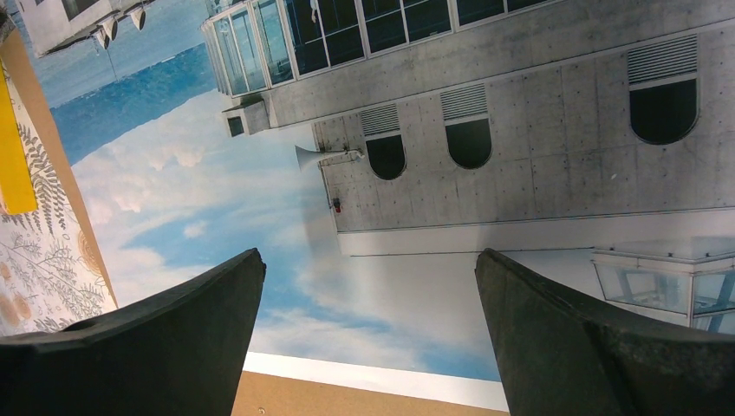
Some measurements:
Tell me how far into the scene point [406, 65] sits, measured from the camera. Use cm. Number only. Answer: 14.5
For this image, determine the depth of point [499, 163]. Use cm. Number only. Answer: 14.0
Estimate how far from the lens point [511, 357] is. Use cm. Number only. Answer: 11.3
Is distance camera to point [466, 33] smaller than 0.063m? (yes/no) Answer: no
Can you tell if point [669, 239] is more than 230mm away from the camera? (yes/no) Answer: no
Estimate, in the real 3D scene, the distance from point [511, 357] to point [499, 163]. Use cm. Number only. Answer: 6.8
